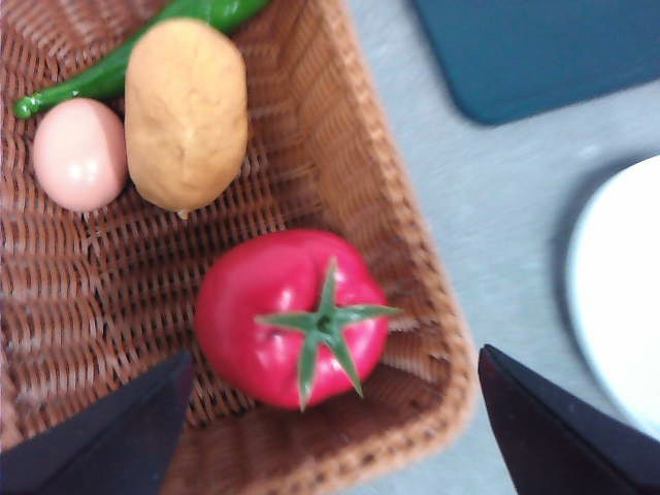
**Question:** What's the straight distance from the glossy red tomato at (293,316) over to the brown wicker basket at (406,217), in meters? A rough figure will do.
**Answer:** Around 0.07 metres

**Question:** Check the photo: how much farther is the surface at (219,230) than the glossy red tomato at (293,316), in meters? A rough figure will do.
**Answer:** Around 0.08 metres

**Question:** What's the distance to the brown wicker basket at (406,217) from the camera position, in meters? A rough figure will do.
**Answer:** Around 0.22 metres

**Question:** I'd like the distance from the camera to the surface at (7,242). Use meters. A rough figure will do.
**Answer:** Around 0.21 metres

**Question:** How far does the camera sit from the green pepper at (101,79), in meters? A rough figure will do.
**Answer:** Around 0.25 metres

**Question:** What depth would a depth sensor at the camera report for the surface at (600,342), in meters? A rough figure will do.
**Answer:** Around 0.27 metres

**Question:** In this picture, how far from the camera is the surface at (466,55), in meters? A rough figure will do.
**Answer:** Around 0.31 metres

